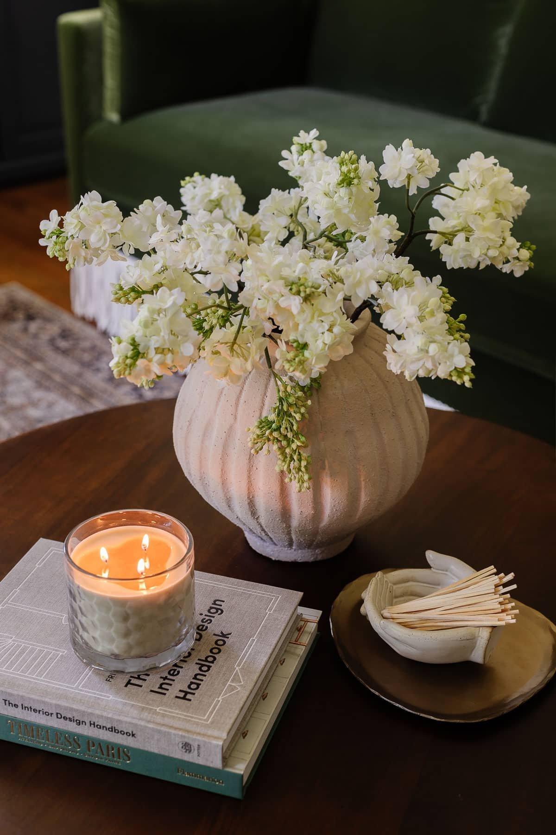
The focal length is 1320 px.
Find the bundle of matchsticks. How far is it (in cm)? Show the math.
Location: (460, 604)
Edges: (383, 617), (515, 587)
Size in the image = sqrt((515 - 383)^2 + (617 - 587)^2) = 135 px
True size ≈ 11.1 cm
Depth = focal length * true size / size in the image = 1320 * 11.1 / 135 = 108.5 cm
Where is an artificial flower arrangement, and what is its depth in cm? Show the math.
Location: (297, 273)
Edges: (50, 256), (533, 246)
Size in the image = sqrt((533 - 50)^2 + (256 - 246)^2) = 483 px
True size ≈ 38.3 cm
Depth = focal length * true size / size in the image = 1320 * 38.3 / 483 = 104.7 cm
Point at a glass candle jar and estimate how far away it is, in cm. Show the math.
Location: (131, 590)
Edges: (129, 510), (131, 671)
Size in the image = sqrt((131 - 129)^2 + (671 - 510)^2) = 161 px
True size ≈ 12.6 cm
Depth = focal length * true size / size in the image = 1320 * 12.6 / 161 = 103.3 cm
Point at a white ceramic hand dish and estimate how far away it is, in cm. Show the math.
Location: (426, 639)
Edges: (374, 576), (488, 659)
Size in the image = sqrt((488 - 374)^2 + (659 - 576)^2) = 141 px
True size ≈ 11.7 cm
Depth = focal length * true size / size in the image = 1320 * 11.7 / 141 = 109.5 cm
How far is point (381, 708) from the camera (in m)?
1.077
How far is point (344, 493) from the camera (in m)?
1.140
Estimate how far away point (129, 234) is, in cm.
106.5
